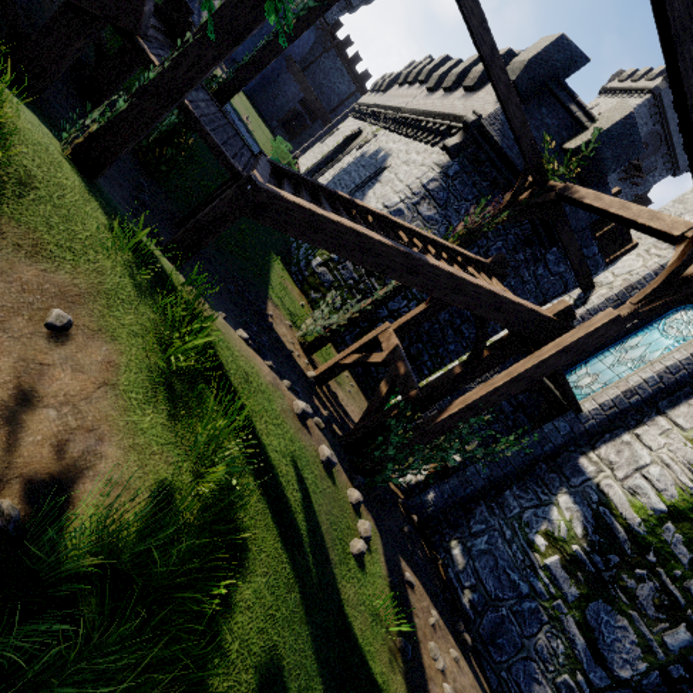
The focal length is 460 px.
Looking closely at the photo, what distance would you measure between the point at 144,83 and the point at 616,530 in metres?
10.1

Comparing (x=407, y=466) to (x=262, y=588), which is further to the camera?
(x=407, y=466)

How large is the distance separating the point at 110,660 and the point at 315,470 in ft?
11.9

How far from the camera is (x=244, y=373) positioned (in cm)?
538

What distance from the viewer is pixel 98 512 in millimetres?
2892

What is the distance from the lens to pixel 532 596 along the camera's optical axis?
8.62 meters

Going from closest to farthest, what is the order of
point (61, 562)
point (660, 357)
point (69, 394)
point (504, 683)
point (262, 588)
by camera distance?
point (61, 562) < point (69, 394) < point (262, 588) < point (504, 683) < point (660, 357)

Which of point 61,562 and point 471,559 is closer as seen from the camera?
point 61,562

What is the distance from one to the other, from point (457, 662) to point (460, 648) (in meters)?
0.66

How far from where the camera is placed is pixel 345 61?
56.7m

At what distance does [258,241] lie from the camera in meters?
16.5

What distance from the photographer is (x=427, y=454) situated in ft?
26.1

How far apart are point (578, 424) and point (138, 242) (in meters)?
9.09

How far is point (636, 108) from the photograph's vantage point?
5286 cm

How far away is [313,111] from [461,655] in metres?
54.1

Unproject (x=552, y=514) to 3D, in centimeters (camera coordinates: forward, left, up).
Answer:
(911, -421, -345)

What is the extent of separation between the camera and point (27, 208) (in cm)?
408

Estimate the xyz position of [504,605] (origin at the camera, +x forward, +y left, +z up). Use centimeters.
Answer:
(876, -316, -520)

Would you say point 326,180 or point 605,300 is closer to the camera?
point 605,300

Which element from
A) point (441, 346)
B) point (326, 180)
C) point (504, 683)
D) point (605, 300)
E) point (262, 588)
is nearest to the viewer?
point (262, 588)

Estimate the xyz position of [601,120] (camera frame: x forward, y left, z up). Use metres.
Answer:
(14.55, -7.77, 6.83)

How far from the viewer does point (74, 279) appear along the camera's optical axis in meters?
4.12

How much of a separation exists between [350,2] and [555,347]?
2267 inches
